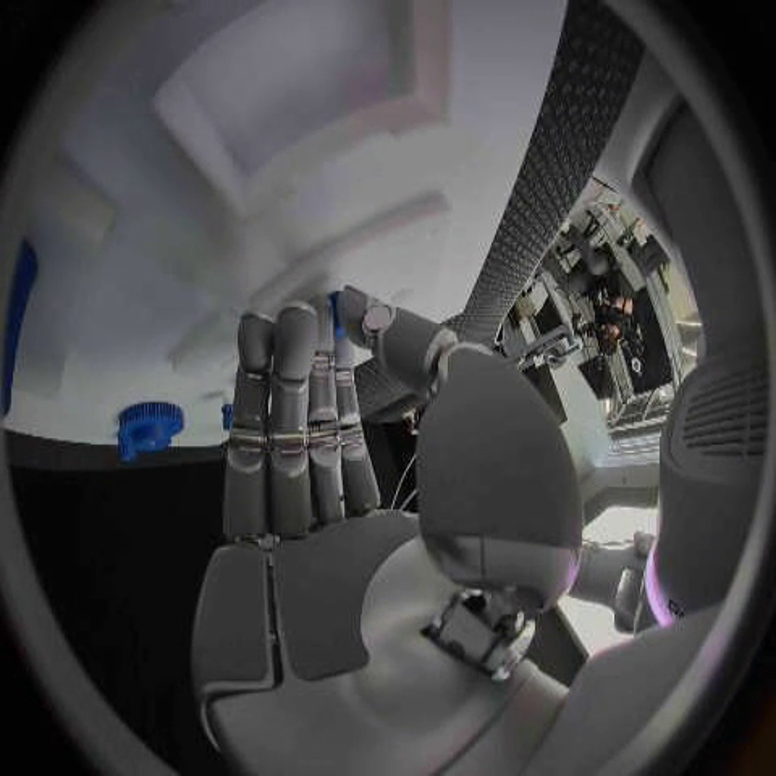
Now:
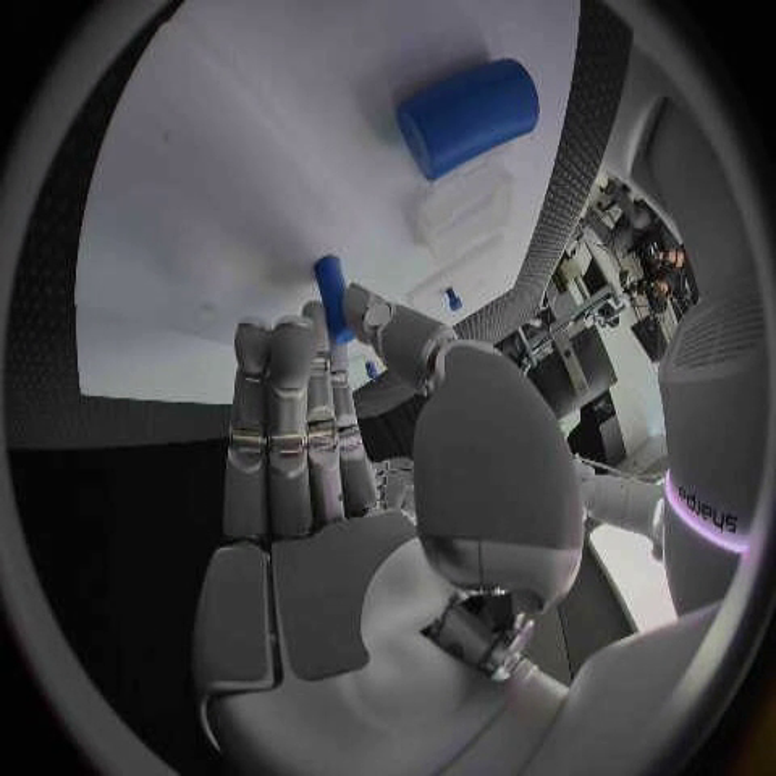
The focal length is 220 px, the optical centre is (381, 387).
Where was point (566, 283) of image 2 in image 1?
[519, 320]
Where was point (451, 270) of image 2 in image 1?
[332, 255]
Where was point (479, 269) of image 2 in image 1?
[399, 265]
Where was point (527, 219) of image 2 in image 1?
[495, 182]
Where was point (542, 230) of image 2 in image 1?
[514, 224]
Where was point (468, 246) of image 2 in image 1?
[362, 202]
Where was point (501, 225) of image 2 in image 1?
[442, 170]
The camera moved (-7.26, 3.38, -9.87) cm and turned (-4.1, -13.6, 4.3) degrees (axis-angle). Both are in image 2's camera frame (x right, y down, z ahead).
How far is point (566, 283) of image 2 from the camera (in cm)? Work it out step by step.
Same point in image 1: (519, 320)
Lens distortion: too large to triangulate
Depth by eye ≈ 102.2 cm
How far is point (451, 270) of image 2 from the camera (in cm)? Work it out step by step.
Same point in image 1: (332, 255)
Lens distortion: too large to triangulate
Depth by eye ≈ 19.5 cm
